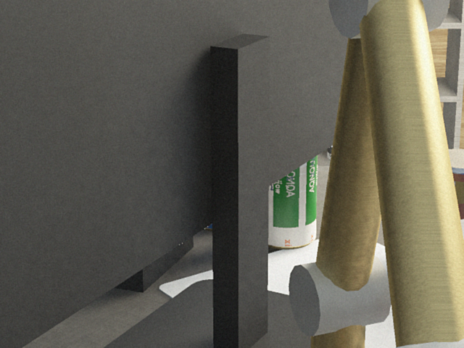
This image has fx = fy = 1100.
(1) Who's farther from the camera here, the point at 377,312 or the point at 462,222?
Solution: The point at 462,222
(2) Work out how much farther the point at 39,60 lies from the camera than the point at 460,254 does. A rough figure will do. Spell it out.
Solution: Twelve centimetres
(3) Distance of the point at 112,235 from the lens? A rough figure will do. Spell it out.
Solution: Seventy-nine centimetres
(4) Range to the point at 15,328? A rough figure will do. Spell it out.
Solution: Seventy-one centimetres
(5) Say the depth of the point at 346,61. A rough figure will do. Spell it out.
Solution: Seventy-four centimetres
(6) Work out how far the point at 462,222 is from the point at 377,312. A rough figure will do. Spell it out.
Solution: Eighteen centimetres
